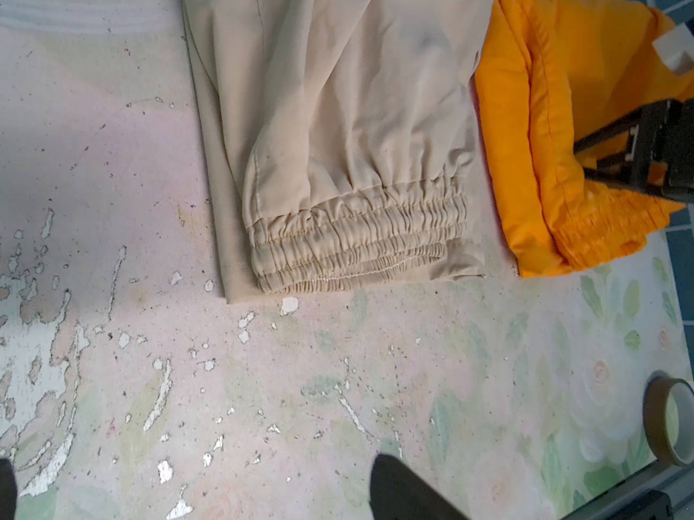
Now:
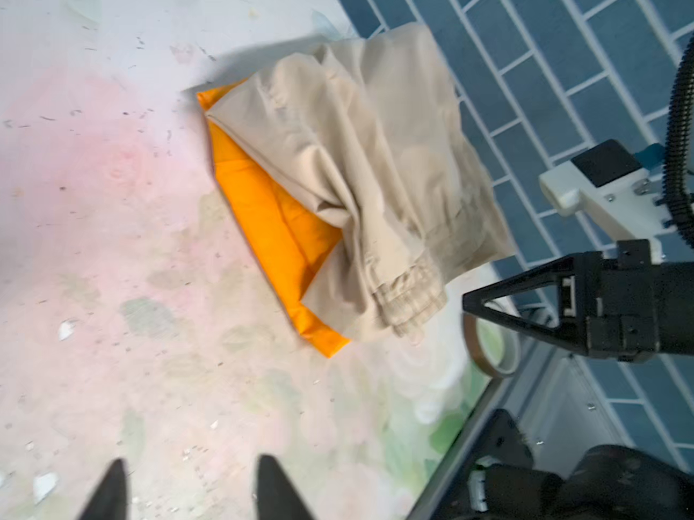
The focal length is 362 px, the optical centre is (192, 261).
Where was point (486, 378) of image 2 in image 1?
[652, 456]
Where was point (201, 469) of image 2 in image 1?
[400, 368]
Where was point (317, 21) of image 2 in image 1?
hidden
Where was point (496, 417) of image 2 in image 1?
[653, 496]
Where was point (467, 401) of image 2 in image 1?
[628, 465]
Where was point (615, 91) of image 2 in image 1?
out of view
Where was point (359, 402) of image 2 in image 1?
[535, 401]
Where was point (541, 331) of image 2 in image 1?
moved
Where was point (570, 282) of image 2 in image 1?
moved
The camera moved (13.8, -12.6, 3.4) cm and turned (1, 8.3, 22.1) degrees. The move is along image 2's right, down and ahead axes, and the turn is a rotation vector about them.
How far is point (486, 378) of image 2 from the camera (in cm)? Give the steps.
In image 1: (652, 456)
Lens distortion: small, but non-square pixels can throw off triangulation
Estimated depth ≈ 46.3 cm
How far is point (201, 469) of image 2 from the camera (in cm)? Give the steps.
In image 1: (400, 368)
Lens distortion: small, but non-square pixels can throw off triangulation
Estimated depth ≈ 28.2 cm
